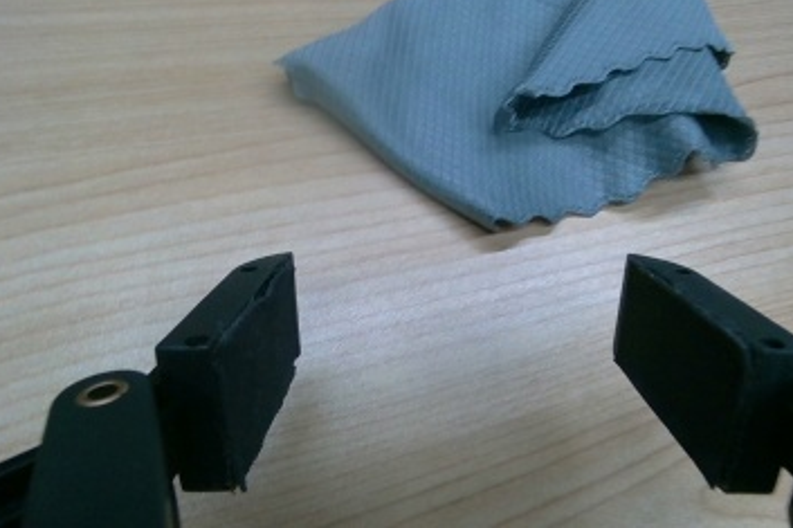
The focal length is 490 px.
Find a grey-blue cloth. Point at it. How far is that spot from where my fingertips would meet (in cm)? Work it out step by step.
Where the fingertips would meet: at (452, 291), depth ≈ 11.4 cm
Grey-blue cloth: at (535, 97), depth ≈ 15.6 cm
Ahead = object depth - fingertip depth = 15.6 - 11.4 = 4.2 cm
Right of the fingertips ≈ 3.0 cm
Down from the fingertips ≈ -5.9 cm
Total distance = √(ahead² + right² + down²) = √(4.2² + 3.0² + (-5.9)²) = 7.8 cm
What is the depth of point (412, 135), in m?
0.15
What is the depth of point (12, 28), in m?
0.17
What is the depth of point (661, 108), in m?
0.14
